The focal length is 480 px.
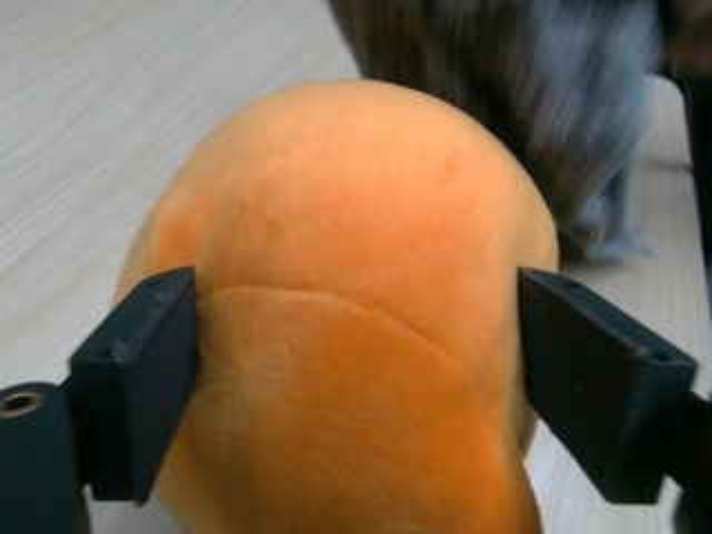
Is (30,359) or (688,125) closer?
(30,359)

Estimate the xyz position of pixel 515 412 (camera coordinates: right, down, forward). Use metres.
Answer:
(0.029, 0.027, 0.092)

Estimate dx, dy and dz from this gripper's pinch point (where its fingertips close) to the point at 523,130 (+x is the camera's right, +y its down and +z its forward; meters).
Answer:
(0.053, -0.049, 0.043)

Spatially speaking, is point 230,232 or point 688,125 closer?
point 230,232

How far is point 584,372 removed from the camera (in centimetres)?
8.1

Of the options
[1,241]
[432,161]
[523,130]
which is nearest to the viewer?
[432,161]

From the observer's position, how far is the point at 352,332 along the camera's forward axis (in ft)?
0.262

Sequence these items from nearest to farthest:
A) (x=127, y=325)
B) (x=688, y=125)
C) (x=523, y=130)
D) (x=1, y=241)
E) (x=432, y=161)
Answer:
(x=127, y=325)
(x=432, y=161)
(x=523, y=130)
(x=1, y=241)
(x=688, y=125)

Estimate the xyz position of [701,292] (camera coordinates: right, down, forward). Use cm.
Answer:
(15.8, 1.2, 23.7)

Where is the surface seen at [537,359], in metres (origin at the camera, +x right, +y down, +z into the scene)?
(0.033, 0.017, 0.093)

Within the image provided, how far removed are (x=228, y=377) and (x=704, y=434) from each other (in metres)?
0.070

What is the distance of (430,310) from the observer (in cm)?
8.3

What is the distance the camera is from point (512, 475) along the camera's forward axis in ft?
0.265

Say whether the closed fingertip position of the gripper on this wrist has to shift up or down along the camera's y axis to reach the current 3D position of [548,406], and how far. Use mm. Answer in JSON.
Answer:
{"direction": "down", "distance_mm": 19}

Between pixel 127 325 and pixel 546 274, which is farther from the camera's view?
pixel 546 274

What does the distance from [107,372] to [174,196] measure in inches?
1.87

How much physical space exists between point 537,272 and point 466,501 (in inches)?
1.76

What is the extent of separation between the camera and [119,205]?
0.225 metres

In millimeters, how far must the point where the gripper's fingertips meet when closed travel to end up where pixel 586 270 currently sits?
164

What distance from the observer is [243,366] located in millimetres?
82

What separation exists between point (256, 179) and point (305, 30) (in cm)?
33.7

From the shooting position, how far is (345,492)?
0.075m

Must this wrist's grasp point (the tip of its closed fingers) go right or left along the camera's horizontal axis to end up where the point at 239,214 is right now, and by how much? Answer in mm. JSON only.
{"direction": "left", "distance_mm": 21}

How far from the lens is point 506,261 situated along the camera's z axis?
0.095 m

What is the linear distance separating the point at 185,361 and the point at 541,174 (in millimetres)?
134

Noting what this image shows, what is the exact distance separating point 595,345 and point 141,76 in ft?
1.054

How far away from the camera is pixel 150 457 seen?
6.8 centimetres
